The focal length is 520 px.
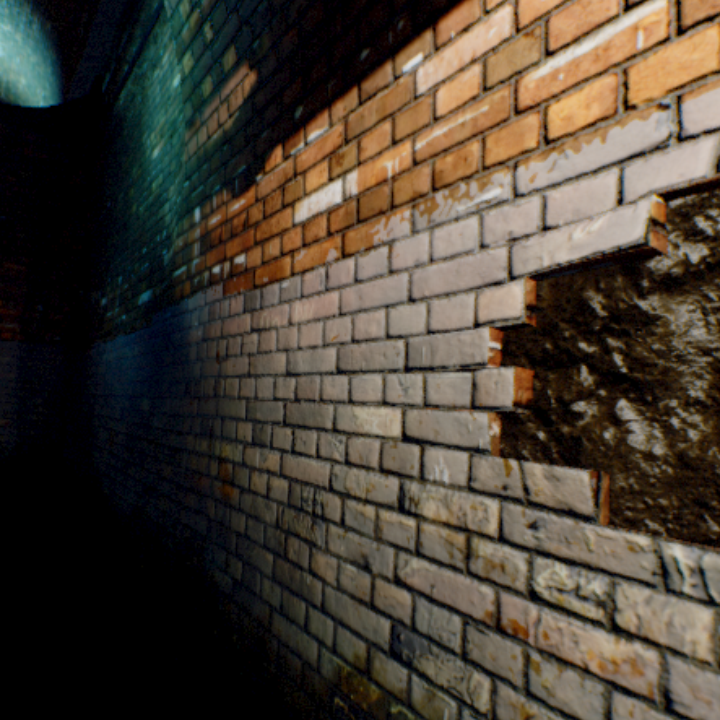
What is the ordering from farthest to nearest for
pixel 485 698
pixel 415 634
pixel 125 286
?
pixel 125 286 > pixel 415 634 > pixel 485 698

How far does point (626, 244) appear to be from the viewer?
929mm

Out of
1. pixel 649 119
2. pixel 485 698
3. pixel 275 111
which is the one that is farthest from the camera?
pixel 275 111

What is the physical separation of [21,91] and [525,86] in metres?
15.6

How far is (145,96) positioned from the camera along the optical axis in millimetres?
4296

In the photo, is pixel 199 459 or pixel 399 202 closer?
pixel 399 202

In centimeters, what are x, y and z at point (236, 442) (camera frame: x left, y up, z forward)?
(54, -36, 218)

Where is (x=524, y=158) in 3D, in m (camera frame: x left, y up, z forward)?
(-0.34, 0.43, 1.19)

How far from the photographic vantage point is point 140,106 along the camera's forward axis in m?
4.41

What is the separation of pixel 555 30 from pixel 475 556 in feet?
3.70

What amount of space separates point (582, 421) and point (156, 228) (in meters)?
3.31

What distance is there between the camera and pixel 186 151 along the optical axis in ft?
9.31

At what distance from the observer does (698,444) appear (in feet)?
2.91

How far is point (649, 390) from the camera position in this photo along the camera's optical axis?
3.11 feet

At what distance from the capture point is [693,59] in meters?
0.96

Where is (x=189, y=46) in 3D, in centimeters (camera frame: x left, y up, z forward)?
(87, 157, 257)

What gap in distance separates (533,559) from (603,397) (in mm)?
351

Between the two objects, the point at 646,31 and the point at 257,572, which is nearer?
the point at 646,31

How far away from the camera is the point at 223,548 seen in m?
2.17

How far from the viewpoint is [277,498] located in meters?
1.87

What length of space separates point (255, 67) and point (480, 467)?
1898 mm

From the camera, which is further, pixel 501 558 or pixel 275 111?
pixel 275 111

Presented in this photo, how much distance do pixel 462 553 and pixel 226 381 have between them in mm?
1429
